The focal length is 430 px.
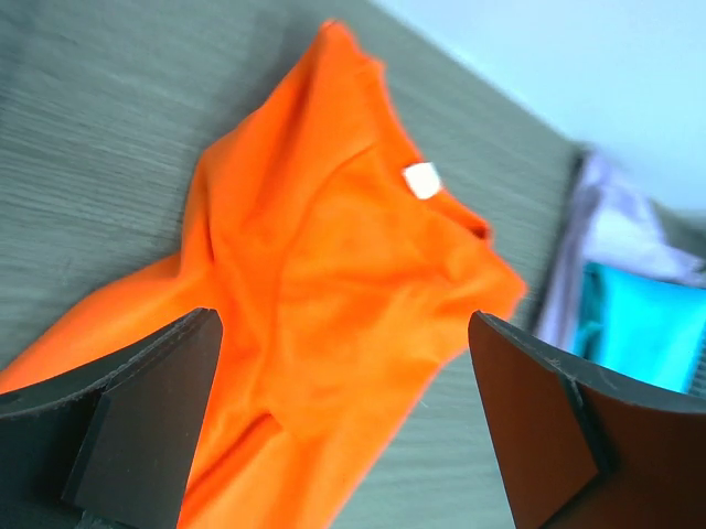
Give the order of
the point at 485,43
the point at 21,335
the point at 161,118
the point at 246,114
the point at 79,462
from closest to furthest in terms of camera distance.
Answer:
the point at 79,462 → the point at 21,335 → the point at 161,118 → the point at 246,114 → the point at 485,43

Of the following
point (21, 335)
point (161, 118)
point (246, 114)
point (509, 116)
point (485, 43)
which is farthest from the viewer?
point (509, 116)

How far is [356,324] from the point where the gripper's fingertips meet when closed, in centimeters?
11.6

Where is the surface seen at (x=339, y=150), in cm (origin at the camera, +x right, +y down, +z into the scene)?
(-0.8, -6.6, 24.4)

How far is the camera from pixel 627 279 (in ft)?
1.263

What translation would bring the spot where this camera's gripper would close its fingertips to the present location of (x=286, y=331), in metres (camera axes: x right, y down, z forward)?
(-0.034, 0.017, 0.087)

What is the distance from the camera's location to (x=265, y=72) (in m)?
0.245

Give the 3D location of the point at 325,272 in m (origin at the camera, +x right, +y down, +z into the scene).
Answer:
(-0.017, 0.003, 0.257)

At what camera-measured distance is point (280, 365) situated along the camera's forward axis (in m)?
0.236

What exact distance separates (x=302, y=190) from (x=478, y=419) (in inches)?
10.17

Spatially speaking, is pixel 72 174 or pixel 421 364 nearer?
pixel 72 174

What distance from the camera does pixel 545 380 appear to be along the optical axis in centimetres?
9.2

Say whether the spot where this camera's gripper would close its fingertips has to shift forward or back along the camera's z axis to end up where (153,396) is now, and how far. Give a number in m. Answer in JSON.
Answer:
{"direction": "back", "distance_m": 0.051}

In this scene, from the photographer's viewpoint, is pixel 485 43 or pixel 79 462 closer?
pixel 79 462

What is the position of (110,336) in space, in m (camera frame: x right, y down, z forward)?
(-0.115, 0.033, 0.203)

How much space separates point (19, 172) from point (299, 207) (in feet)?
0.423

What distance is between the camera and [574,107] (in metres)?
0.347

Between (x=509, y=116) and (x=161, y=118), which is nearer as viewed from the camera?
(x=161, y=118)

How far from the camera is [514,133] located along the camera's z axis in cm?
36.2

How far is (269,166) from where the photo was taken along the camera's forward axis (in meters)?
0.233

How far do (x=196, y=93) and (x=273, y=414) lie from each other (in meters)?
0.180

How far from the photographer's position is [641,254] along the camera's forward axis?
1.395 feet

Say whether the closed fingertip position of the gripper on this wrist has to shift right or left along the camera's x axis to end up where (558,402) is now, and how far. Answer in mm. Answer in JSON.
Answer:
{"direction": "right", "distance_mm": 44}

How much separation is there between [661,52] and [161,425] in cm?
32.8

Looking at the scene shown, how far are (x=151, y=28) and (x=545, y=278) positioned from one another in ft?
1.190

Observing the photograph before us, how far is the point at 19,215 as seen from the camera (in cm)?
19.2

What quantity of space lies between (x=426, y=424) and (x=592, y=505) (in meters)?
0.277
